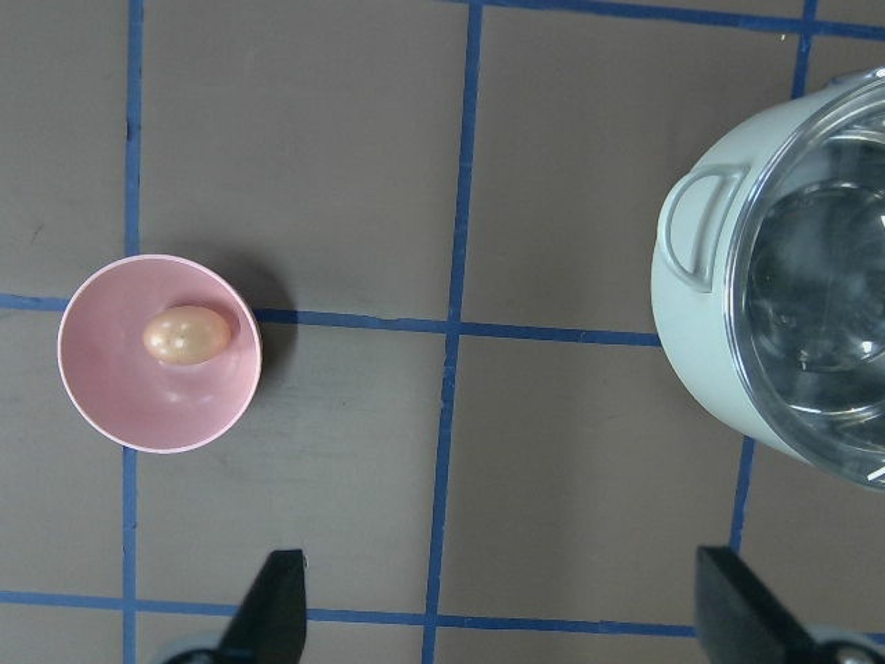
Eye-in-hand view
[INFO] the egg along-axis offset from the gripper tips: 28.6 centimetres
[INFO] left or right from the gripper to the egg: left
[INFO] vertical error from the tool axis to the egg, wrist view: up by 2.7 centimetres
